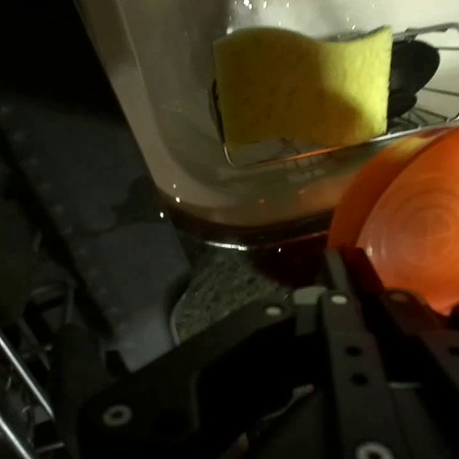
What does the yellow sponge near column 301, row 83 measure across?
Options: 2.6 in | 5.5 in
2.6 in
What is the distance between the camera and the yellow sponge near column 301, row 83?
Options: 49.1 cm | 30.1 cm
30.1 cm
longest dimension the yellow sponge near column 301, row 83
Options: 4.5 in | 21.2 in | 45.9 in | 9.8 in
4.5 in
